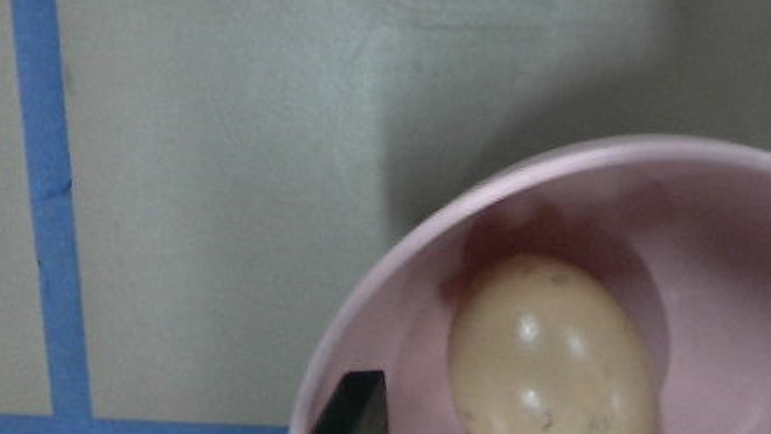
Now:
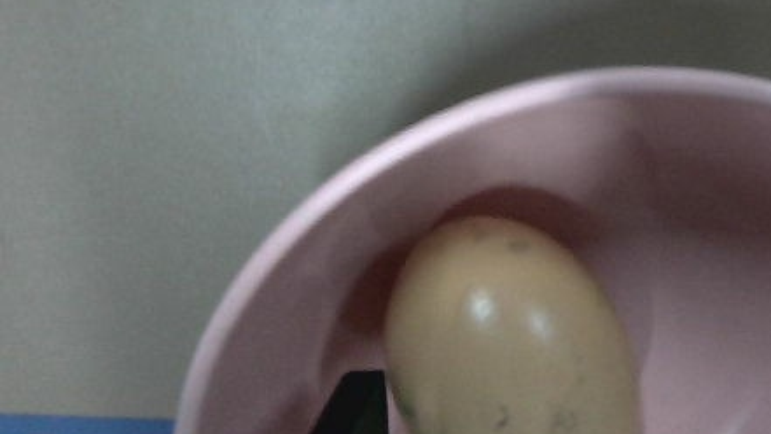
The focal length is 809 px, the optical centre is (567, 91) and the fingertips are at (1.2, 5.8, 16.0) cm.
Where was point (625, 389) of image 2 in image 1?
[648, 400]
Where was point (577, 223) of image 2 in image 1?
[608, 258]
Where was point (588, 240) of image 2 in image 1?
[616, 273]
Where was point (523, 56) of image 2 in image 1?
[562, 117]
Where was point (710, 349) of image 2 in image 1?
[721, 367]
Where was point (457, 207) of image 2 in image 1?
[509, 246]
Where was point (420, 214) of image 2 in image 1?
[480, 253]
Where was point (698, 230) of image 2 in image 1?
[710, 265]
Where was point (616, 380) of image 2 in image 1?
[640, 392]
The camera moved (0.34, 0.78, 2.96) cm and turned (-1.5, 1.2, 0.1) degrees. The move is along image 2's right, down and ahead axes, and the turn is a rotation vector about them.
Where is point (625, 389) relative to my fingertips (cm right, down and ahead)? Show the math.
Match in image 1: (648, 400)
Lens distortion: small
Corrected for the turn = (648, 400) rotated by (1.5, -1.2, -0.1) degrees = (631, 375)
Disparity in y = 375 - 389 = -14 px
Pixels from centre = 375 - 91 = 284 px
Depth = (focal length * move down - pixels from centre * move ahead) / disparity = (809 * 0.78 - 284 * 2.96) / (-14) = (631.02 - 840.64) / (-14) = -209.62 / (-14) = 15.0 cm
Right of the camera = (x - centre x) * depth / focal length = (625 - 567) * 15.0 / 809 = 1.1 cm
Down from the camera = (y - centre y) * depth / focal length = (389 - 91) * 15.0 / 809 = 5.5 cm
Offset = (right, down, depth) - fingertips = (1.1, 5.5, 15.0) - (1.2, 5.8, 16.0) = (-0.1, -0.3, -1.0) cm
Is that point where the fingertips would close? yes
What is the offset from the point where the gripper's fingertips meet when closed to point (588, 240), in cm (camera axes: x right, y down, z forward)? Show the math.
Match in image 1: (616, 273)
Lens distortion: small
Corrected for the turn = (616, 273) rotated by (1.5, -1.2, -0.1) degrees = (599, 251)
Disparity in x = 599 - 588 = 11 px
Pixels from centre = 599 - 567 = 32 px
Depth = (focal length * move right - pixels from centre * move ahead) / disparity = (809 * 0.34 - 32 * 2.96) / 11 = (275.06 - 94.72) / 11 = 180.34 / 11 = 16.4 cm
Right of the camera = (x - centre x) * depth / focal length = (588 - 567) * 16.4 / 809 = 0.4 cm
Down from the camera = (y - centre y) * depth / focal length = (240 - 91) * 16.4 / 809 = 3.0 cm
Offset = (right, down, depth) - fingertips = (0.4, 3.0, 16.4) - (1.2, 5.8, 16.0) = (-0.8, -2.8, 0.4) cm
Is that point where the fingertips would close? no
